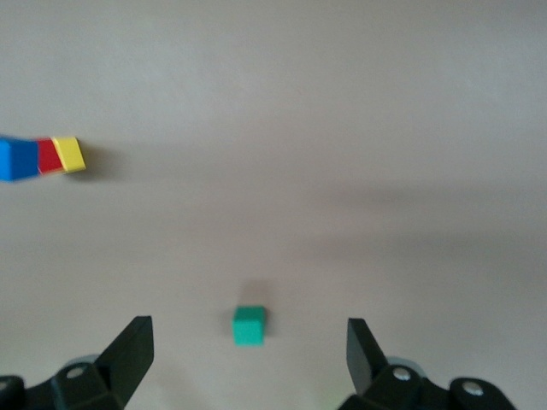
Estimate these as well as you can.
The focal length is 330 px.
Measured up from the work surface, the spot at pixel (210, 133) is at 0 centimeters.
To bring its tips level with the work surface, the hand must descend 39 centimeters.
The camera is 53 centimeters above the work surface.
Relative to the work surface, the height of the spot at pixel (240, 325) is 5 centimeters.
